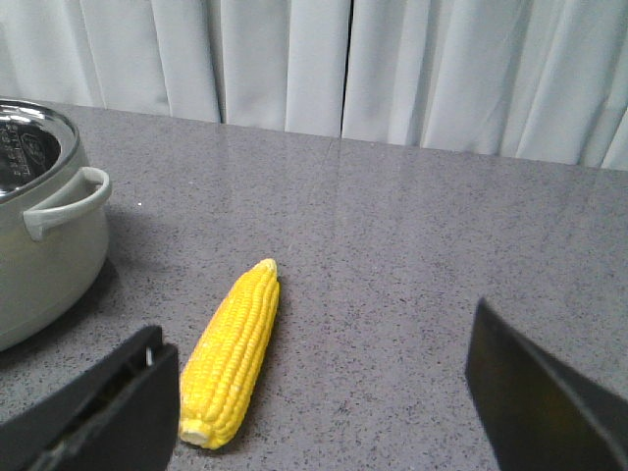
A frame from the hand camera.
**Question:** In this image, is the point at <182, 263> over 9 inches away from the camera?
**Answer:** yes

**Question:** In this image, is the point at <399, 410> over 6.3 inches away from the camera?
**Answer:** yes

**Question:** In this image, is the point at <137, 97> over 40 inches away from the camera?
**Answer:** no

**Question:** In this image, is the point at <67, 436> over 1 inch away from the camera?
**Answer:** yes

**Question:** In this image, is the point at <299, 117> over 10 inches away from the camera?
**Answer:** yes

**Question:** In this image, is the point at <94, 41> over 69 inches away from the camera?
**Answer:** no

